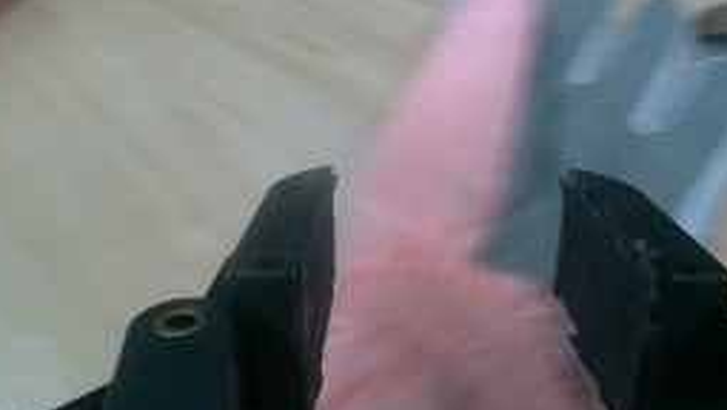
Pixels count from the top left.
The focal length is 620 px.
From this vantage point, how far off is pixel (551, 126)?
18.6 centimeters
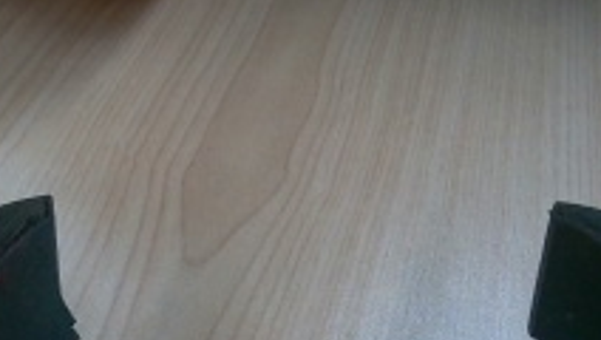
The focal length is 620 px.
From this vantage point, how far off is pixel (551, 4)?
21.2 centimeters
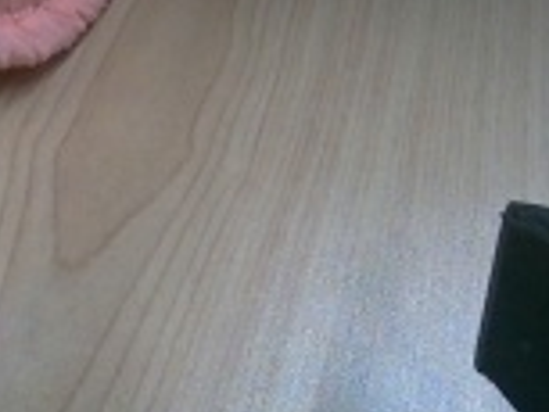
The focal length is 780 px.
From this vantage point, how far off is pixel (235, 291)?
12.8 centimeters
